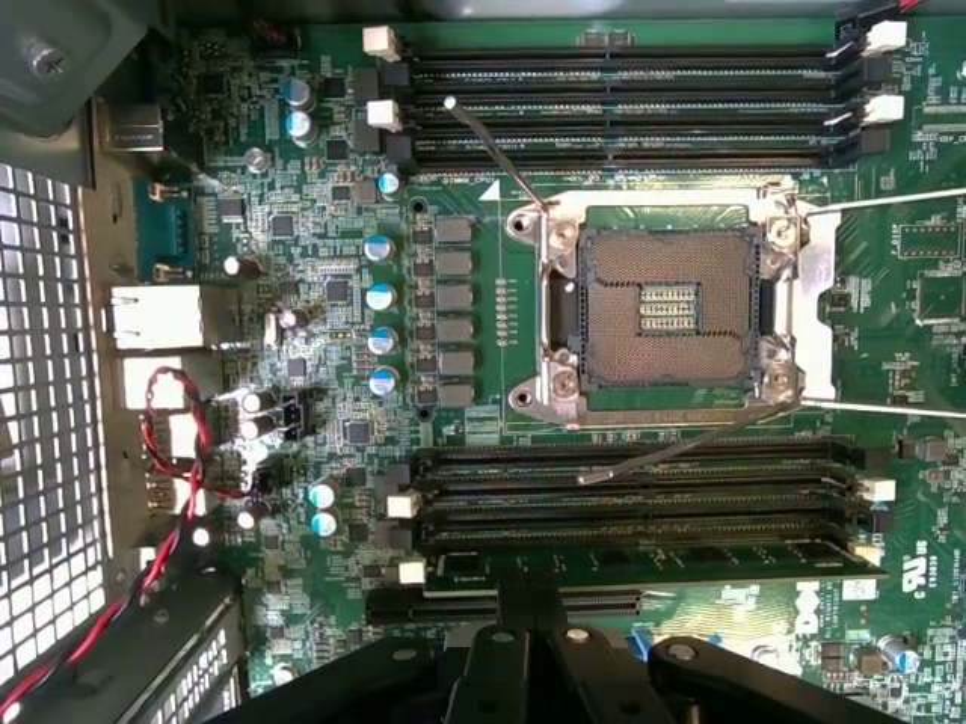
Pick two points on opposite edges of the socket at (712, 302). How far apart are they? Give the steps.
Real span ~ 8.7 cm
Edge pixels: (537, 306), (818, 300)
Apparent span = sqrt((818 - 537)**2 + (306 - 300)**2) = 281 px
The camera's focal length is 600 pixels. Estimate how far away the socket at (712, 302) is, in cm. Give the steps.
Depth = focal length * real span / apparent span = 600 * 8.7 / 281 = 18.6 cm
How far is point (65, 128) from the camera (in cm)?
14.4
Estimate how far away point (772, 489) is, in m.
0.196
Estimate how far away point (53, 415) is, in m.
0.141
